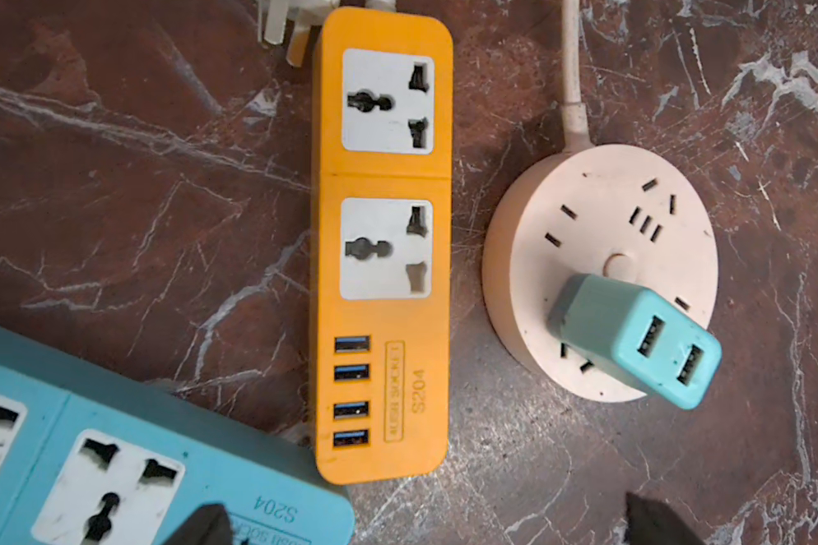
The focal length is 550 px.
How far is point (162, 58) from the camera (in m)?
0.206
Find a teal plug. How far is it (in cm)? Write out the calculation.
Pixel: (611, 318)
Endpoints: (615, 377), (658, 294)
Size in the image = √((658 - 615)² + (377 - 294)²) = 93 px
Actual size ≈ 2.9 cm
Distance = focal length · actual size / size in the image = 550 · 2.9 / 93 = 17.2 cm
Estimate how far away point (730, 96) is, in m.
0.282
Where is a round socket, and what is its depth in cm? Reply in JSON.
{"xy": [606, 212], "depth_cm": 22.8}
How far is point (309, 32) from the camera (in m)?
0.210
